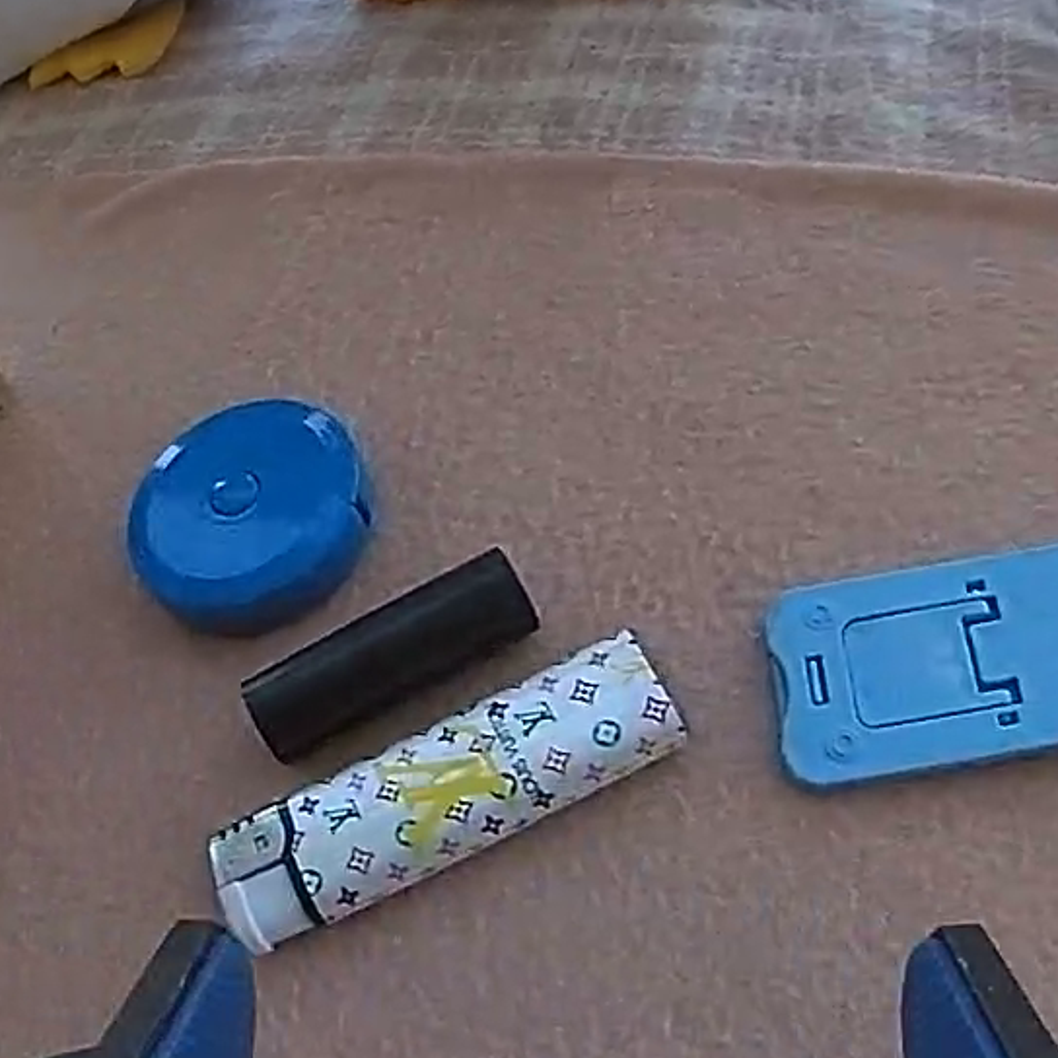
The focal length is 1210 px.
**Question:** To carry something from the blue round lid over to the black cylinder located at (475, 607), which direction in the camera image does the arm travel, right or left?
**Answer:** right

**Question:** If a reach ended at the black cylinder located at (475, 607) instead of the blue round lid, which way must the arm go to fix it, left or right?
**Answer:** left

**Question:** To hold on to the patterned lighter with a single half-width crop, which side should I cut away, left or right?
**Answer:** right

